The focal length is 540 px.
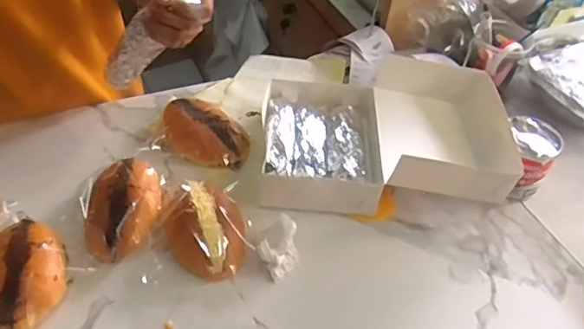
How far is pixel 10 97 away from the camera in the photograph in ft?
2.273

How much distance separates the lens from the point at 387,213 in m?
0.666

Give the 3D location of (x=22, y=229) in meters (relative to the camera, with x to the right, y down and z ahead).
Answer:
(-0.281, 0.067, 0.567)

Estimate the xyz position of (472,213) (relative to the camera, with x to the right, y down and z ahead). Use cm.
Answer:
(22.6, 6.1, 68.0)

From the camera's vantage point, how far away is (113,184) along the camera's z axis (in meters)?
0.609

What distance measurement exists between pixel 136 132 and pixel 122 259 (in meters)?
0.215

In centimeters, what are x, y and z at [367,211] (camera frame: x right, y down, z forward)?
(9.1, 5.7, 65.2)

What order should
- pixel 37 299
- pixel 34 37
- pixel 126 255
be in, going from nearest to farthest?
pixel 37 299 < pixel 126 255 < pixel 34 37

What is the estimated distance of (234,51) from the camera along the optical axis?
55.38 inches

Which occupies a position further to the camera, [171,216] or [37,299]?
[171,216]

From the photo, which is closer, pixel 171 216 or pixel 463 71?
pixel 171 216

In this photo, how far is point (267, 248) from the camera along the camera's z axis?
0.579m

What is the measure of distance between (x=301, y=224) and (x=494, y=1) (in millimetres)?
561

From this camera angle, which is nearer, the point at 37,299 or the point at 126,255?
the point at 37,299

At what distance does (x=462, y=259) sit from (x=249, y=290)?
24.8 cm

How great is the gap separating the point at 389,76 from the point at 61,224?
18.37 inches

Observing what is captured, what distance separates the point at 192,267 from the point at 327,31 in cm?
66.5

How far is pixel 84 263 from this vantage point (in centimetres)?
57.9

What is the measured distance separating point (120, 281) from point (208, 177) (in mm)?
174

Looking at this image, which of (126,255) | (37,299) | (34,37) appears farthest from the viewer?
(34,37)

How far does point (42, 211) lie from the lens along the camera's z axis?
2.050ft

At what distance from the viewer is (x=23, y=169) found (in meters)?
0.669

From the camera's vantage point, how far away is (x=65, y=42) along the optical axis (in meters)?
0.694
